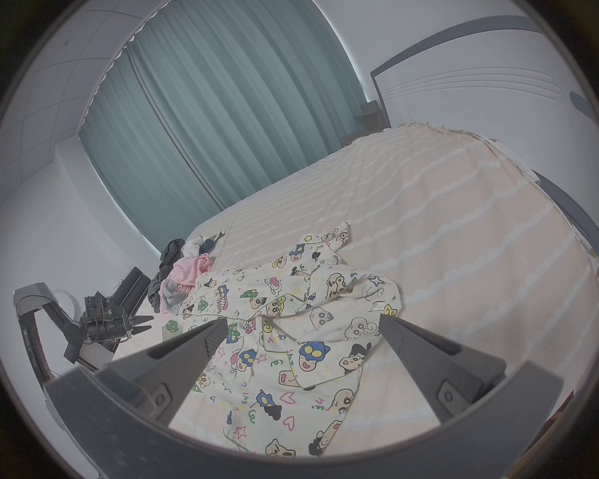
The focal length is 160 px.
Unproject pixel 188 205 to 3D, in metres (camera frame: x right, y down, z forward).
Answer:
(-1.304, -0.411, 1.655)

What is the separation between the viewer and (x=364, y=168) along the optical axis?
523 mm

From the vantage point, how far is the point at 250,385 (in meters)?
0.205

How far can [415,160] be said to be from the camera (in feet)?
1.078

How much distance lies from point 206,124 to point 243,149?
43.6 cm

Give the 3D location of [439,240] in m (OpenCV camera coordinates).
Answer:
(0.231, 0.002, 0.215)

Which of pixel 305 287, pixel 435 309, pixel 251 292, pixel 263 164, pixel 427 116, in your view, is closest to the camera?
pixel 435 309

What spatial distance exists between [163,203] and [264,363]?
7.366 ft

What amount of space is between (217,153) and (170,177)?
0.672 meters

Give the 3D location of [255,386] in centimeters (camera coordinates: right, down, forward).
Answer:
(-7.2, 23.8, 20.1)

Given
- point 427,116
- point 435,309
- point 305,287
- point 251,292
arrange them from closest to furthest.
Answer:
point 435,309 → point 305,287 → point 251,292 → point 427,116

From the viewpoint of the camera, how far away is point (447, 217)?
220 millimetres

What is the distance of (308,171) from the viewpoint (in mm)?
1029

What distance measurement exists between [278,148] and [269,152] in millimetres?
87

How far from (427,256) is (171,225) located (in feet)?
8.285

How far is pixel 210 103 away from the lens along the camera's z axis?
1.045 m

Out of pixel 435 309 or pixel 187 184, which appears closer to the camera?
pixel 435 309

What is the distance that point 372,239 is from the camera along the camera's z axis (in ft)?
1.071

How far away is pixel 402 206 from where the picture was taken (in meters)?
0.312

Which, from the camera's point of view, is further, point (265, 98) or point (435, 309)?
point (265, 98)

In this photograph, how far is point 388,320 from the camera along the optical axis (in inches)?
3.22

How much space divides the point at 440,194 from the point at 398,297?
22.0cm

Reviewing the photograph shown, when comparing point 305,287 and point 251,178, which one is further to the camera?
point 251,178
